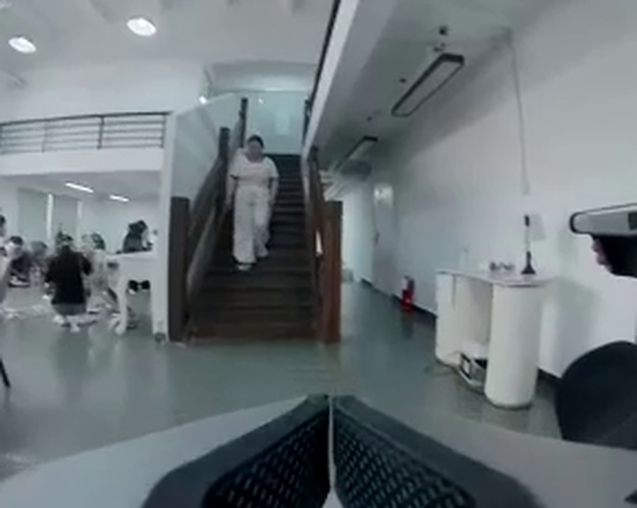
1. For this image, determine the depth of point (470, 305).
Somewhere near 229.6 centimeters.
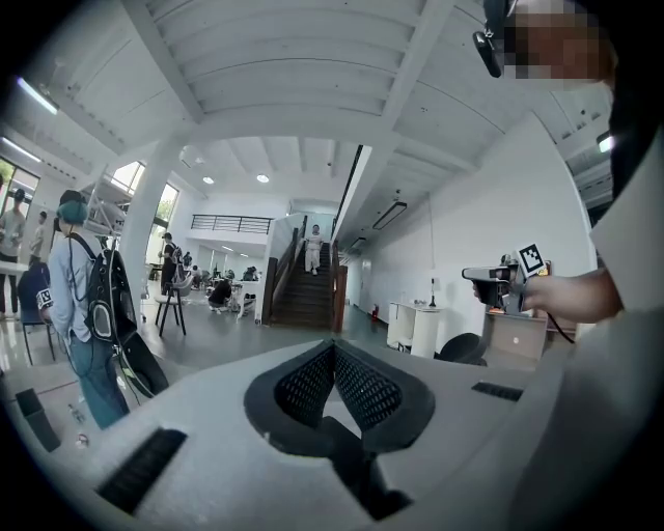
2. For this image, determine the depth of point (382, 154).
Somewhere near 146.7 centimeters.
